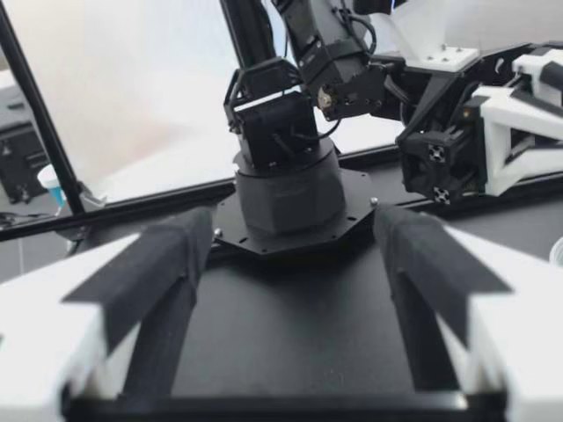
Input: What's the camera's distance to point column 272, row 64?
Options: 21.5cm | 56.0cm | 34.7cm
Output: 56.0cm
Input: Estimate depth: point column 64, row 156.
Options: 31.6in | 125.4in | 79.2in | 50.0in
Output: 31.6in
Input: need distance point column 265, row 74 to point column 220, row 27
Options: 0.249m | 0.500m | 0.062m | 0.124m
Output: 0.249m
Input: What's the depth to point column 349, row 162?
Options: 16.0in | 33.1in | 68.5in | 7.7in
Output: 33.1in
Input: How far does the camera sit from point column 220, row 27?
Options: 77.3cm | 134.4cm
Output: 77.3cm
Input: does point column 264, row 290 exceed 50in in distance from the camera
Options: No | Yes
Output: No
